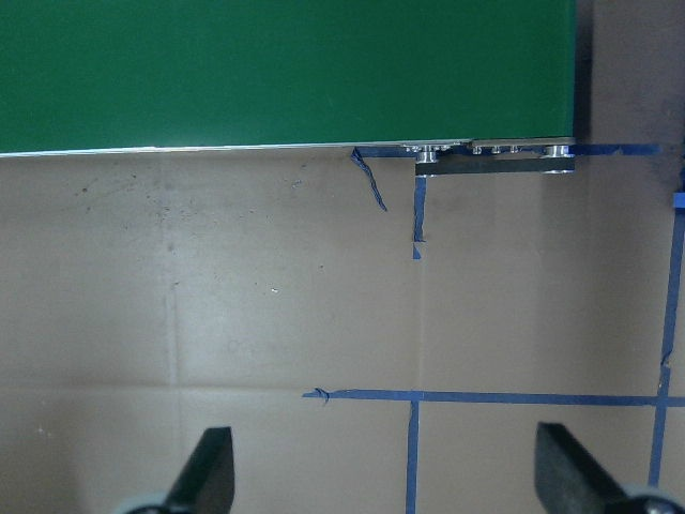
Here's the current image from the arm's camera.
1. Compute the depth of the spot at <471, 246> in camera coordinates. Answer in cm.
Approx. 47.6 cm
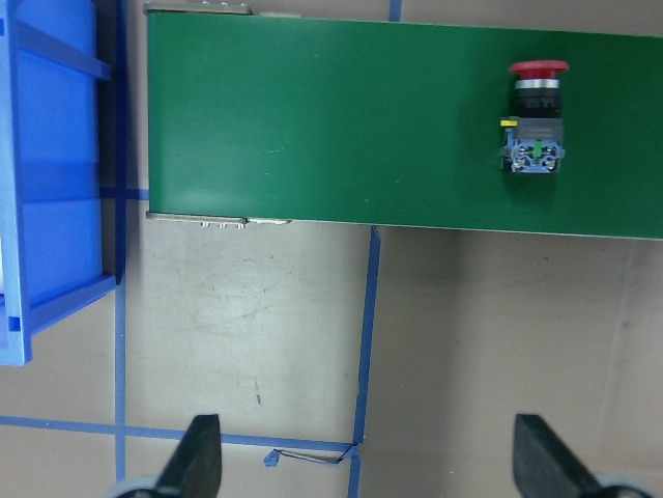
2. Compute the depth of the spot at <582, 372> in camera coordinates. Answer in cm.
Approx. 47.0 cm
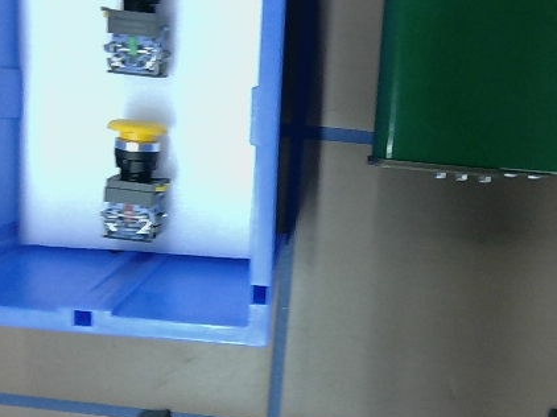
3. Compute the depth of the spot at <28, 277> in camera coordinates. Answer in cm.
Approx. 38.9 cm
